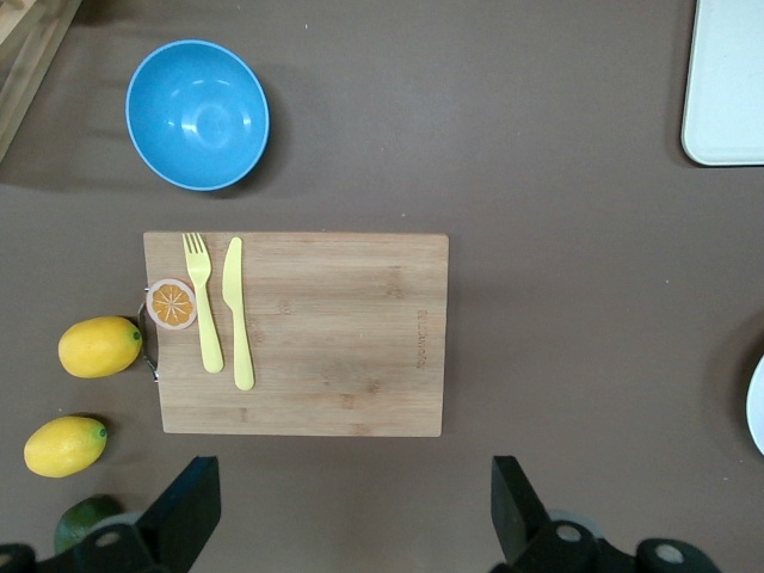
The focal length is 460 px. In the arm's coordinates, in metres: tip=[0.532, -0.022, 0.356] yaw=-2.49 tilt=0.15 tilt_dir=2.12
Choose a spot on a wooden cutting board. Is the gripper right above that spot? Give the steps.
Wooden cutting board: pixel (346, 307)
Where the gripper would land: (380, 271)
Offset right in the picture: about -0.038 m
Offset up in the picture: about -0.039 m
Picture right, in the arm's axes = (cos(yaw), sin(yaw)) = (cos(-2.49), sin(-2.49)) = (-0.795, -0.606)
Picture up, in the arm's axes = (-sin(yaw), cos(yaw)) = (0.606, -0.795)
Move = offset right * picture right + offset up * picture up = -0.038 * (-0.795, -0.606) + (-0.039) * (0.606, -0.795) = (0.007, 0.054) m
Target = tip + move = (0.532, -0.022) + (0.007, 0.054) = (0.539, 0.032) m
Distance to move = sqrt(0.007^2 + 0.054^2) = 0.054 m
Lined up (within 0.02 m)? 0.054 >= 0.02, so no
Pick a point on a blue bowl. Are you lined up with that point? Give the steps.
Blue bowl: pixel (195, 106)
Where the gripper would land: (380, 271)
Offset right in the picture: about -0.185 m
Offset up in the picture: about 0.173 m
Picture right, in the arm's axes = (cos(yaw), sin(yaw)) = (cos(-2.49), sin(-2.49)) = (-0.795, -0.606)
Picture up, in the arm's axes = (-sin(yaw), cos(yaw)) = (0.606, -0.795)
Move = offset right * picture right + offset up * picture up = -0.185 * (-0.795, -0.606) + 0.173 * (0.606, -0.795) = (0.252, -0.025) m
Target = tip + move = (0.532, -0.022) + (0.252, -0.025) = (0.784, -0.047) m
Distance to move = sqrt(0.252^2 + (-0.025)^2) = 0.253 m
Lined up (within 0.02 m)? 0.253 >= 0.02, so no
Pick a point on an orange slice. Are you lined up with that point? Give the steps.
Orange slice: pixel (171, 301)
Where the gripper would land: (380, 271)
Offset right in the picture: about -0.231 m
Offset up in the picture: about -0.028 m
Picture right, in the arm's axes = (cos(yaw), sin(yaw)) = (cos(-2.49), sin(-2.49)) = (-0.795, -0.606)
Picture up, in the arm's axes = (-sin(yaw), cos(yaw)) = (0.606, -0.795)
Move = offset right * picture right + offset up * picture up = -0.231 * (-0.795, -0.606) + (-0.028) * (0.606, -0.795) = (0.167, 0.162) m
Target = tip + move = (0.532, -0.022) + (0.167, 0.162) = (0.699, 0.140) m
Distance to move = sqrt(0.167^2 + 0.162^2) = 0.233 m
Lined up (within 0.02 m)? 0.233 >= 0.02, so no
